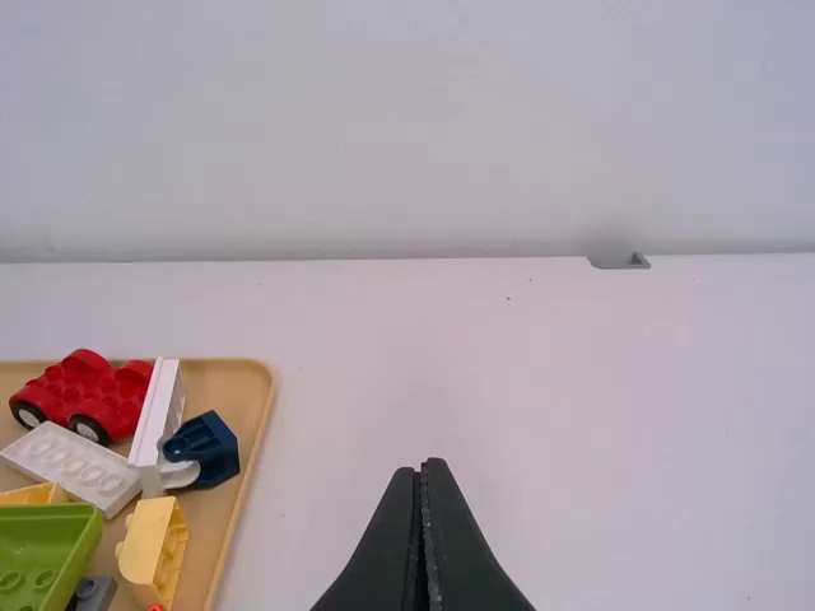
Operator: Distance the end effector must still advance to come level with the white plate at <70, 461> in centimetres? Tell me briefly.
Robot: 16.2 cm.
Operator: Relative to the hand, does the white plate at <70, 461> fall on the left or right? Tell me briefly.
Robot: Left, I think.
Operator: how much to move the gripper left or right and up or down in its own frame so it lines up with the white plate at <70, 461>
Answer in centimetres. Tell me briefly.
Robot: It's 21.5 cm to the left and 14.5 cm down.
